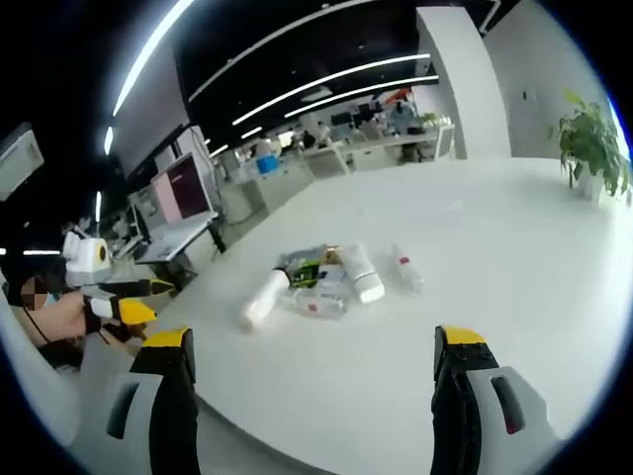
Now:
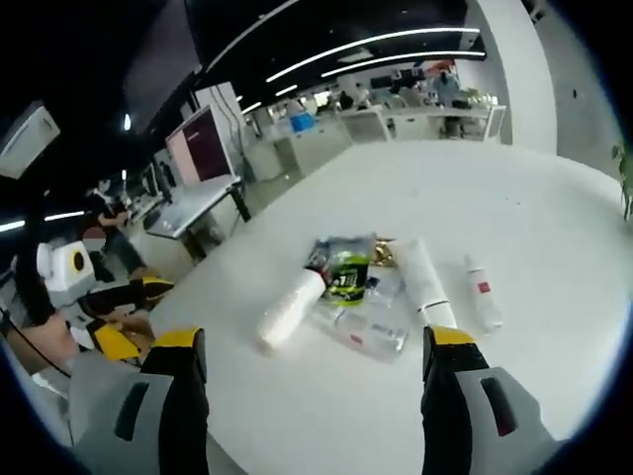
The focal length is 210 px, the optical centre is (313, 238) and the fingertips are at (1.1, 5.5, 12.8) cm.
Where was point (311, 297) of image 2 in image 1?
[279, 287]
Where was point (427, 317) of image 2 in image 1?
[360, 284]
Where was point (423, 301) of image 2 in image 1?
[357, 276]
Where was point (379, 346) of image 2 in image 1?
[328, 309]
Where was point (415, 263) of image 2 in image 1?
[353, 257]
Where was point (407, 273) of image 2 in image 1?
[348, 265]
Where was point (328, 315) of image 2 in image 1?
[291, 295]
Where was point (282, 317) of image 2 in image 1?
[260, 302]
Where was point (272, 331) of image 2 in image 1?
[253, 311]
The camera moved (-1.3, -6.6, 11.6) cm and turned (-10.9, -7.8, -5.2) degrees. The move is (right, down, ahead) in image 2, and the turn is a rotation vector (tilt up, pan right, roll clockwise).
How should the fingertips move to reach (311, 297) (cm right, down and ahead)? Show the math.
In image 1: (279, 287)
Lens distortion: small
Without the rotation = (279, 287) rotated by (10.9, 7.8, 5.2) degrees = (306, 244)
Shift in y = 244 - 297 = -53 px
Pixels from centre = 244 - 238 = 6 px
Depth = (focal length * move down - pixels from centre * move ahead) / shift = (210 * (-6.6) - 6 * 11.6) / (-53) = (-1386 - 69.6) / (-53) = -1455.6 / (-53) = 27.5 cm
Right of the camera ≈ -0.2 cm
Down from the camera ≈ 8.0 cm
From the fingertips = (right, down, depth) - fingertips = (-0.2, 8.0, 27.5) - (1.1, 5.5, 12.8) = (-1.3, 2.5, 14.7) cm
If I closed now, would that point be between the fingertips? no
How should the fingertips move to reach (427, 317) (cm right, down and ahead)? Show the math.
In image 1: (360, 284)
Lens distortion: too large to triangulate
Estimated depth ≈ 19.2 cm
Right of the camera ≈ 12.5 cm
Down from the camera ≈ 8.6 cm
From the fingertips = (right, down, depth) - fingertips = (12.5, 8.6, 19.2) - (1.1, 5.5, 12.8) = (11.4, 3.1, 6.4) cm
If I closed now, would that point be between the fingertips? no
